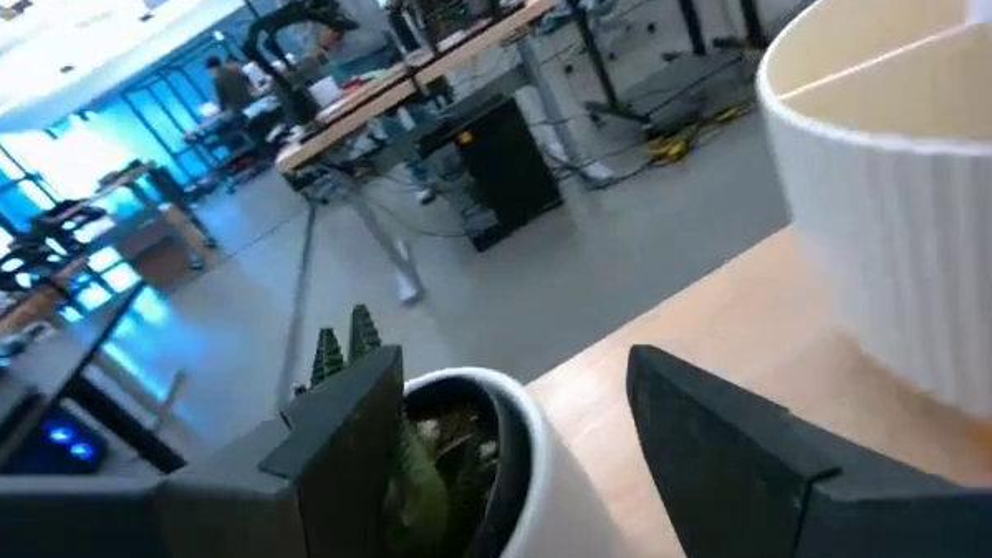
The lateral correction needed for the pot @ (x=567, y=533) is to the right.
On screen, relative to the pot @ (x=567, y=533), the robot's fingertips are higher.
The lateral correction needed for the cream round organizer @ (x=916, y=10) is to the right.
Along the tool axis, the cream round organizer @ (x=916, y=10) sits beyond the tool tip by 0.08 m.
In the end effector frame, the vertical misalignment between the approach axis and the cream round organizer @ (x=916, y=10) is 0.07 m up.
